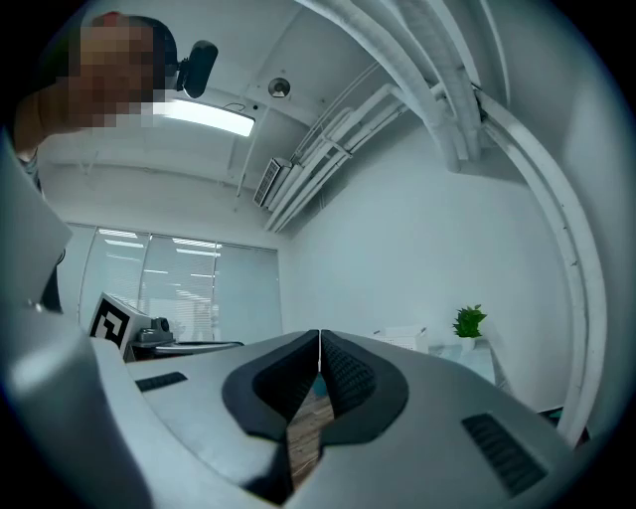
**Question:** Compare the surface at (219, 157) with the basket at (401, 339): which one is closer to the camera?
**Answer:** basket at (401, 339)

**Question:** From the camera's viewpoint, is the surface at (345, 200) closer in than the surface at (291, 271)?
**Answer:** yes

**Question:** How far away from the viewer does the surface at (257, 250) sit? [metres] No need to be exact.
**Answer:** 2.6

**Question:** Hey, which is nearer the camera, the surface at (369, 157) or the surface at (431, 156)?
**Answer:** surface at (431, 156)

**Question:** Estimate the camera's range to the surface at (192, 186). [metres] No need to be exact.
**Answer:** 2.2

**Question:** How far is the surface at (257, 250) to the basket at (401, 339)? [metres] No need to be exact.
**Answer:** 2.5

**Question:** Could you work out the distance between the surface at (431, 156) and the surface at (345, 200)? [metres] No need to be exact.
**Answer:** 1.1

